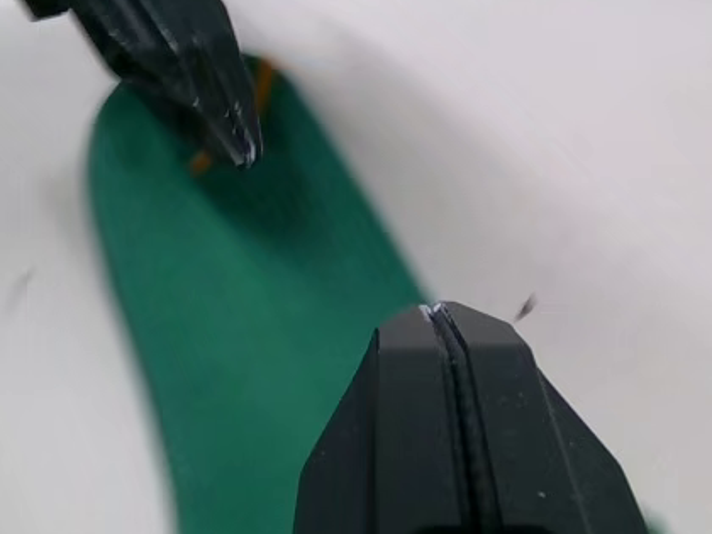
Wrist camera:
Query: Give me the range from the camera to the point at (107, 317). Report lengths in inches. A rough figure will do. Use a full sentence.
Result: Relative to the camera, the point at (107, 317) sits at a depth of 7 inches.
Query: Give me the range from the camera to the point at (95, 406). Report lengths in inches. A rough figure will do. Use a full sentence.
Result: Relative to the camera, the point at (95, 406) sits at a depth of 7 inches.
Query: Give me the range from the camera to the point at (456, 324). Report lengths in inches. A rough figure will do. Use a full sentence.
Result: Relative to the camera, the point at (456, 324) sits at a depth of 3 inches.
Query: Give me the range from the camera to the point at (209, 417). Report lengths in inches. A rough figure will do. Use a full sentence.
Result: Relative to the camera, the point at (209, 417) sits at a depth of 7 inches.
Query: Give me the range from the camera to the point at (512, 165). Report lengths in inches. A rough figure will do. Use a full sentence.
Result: Relative to the camera, the point at (512, 165) sits at a depth of 8 inches.
